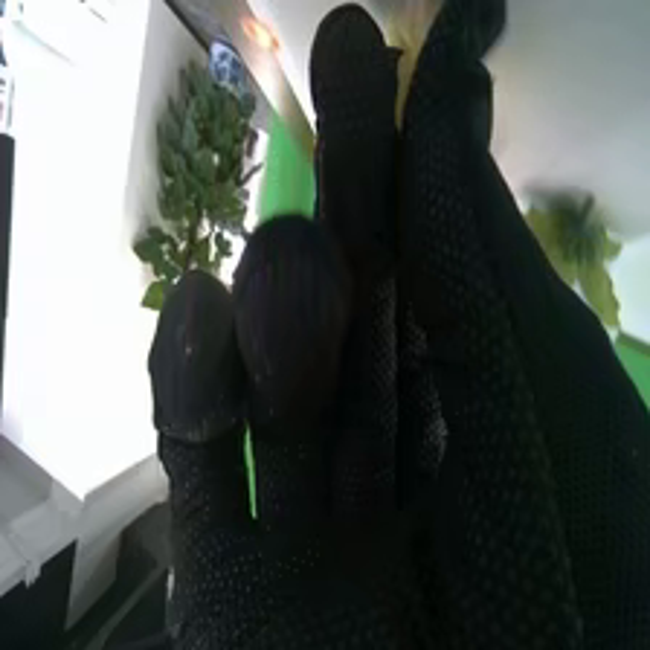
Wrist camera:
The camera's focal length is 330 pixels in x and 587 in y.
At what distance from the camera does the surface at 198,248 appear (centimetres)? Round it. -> 290 centimetres
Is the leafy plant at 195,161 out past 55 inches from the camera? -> yep
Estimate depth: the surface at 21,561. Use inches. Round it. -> 95 inches
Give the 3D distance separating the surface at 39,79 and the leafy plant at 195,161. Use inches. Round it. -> 38 inches
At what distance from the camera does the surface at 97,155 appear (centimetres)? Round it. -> 237 centimetres
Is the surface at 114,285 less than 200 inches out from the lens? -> yep
